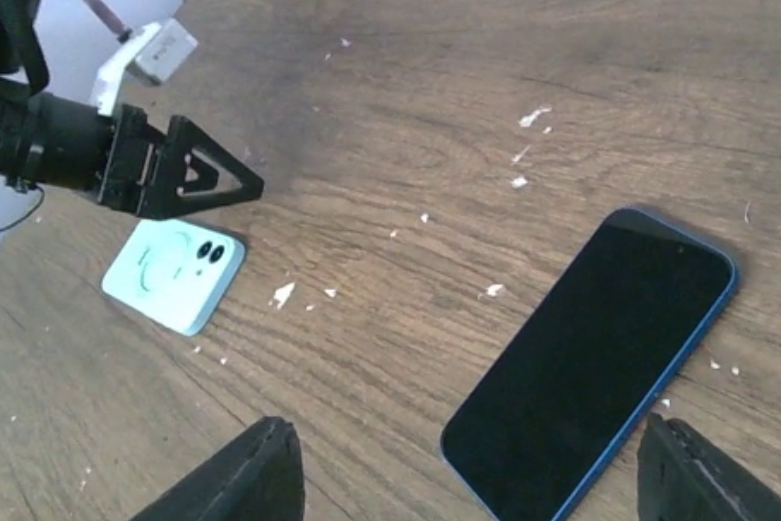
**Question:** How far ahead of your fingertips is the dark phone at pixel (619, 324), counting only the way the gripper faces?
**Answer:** 17.5 centimeters

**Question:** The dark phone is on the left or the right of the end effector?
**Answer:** right

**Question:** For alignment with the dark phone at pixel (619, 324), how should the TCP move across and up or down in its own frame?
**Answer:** 6.5 centimeters right and 9.5 centimeters down

